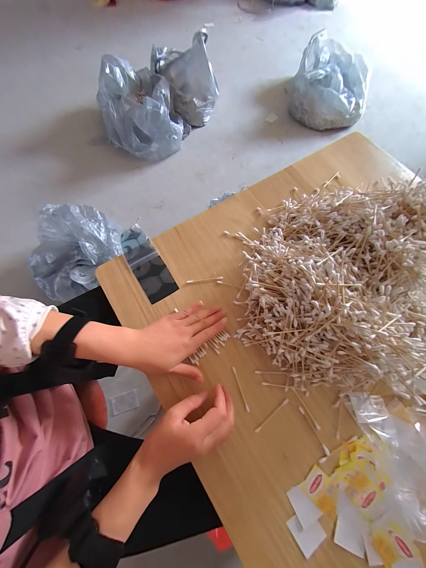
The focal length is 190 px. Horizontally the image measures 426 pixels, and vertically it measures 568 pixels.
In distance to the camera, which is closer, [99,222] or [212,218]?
[212,218]

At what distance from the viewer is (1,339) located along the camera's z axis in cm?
21.2

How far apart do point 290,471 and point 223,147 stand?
1.501 m

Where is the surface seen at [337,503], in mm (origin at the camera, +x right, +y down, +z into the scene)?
(177, 312, 271)

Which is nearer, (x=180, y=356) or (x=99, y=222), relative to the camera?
(x=180, y=356)

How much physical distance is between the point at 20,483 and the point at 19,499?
1.5cm

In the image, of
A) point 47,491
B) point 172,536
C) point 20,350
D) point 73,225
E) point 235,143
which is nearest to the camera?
point 20,350

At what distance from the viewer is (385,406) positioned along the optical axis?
1.017ft

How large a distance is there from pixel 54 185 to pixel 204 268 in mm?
1339

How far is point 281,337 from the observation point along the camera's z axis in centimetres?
29.8

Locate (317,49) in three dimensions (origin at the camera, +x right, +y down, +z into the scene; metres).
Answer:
(0.677, -1.517, 1.230)

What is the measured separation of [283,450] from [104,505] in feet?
0.804

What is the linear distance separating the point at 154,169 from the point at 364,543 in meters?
1.471

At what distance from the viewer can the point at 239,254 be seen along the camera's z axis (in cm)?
39.6

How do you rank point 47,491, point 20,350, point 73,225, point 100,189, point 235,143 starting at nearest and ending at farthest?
point 20,350 < point 47,491 < point 73,225 < point 100,189 < point 235,143

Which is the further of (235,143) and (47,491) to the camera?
(235,143)

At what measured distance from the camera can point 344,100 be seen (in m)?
1.149

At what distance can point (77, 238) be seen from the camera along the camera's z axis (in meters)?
0.708

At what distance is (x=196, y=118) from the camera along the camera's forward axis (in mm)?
1214

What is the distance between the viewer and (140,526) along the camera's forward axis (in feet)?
0.968

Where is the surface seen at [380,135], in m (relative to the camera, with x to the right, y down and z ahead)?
(1.110, -0.983, 1.265)

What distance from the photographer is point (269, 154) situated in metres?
1.134

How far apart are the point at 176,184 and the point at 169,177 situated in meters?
0.070
